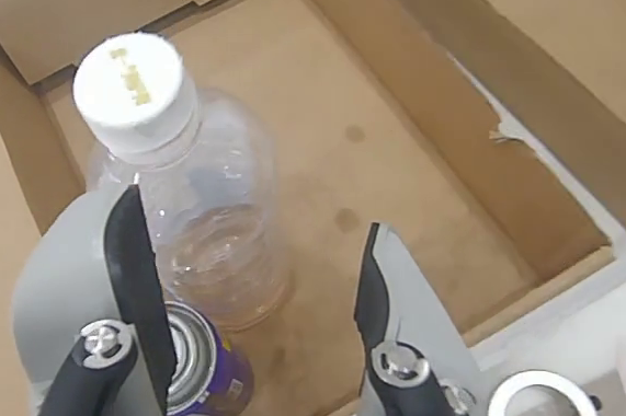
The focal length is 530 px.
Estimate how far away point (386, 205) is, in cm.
30.6
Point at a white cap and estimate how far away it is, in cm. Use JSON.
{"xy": [136, 94], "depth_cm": 13.3}
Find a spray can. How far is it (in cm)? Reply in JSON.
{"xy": [209, 388], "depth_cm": 19.8}
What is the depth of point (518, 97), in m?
0.298
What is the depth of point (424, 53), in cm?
27.5
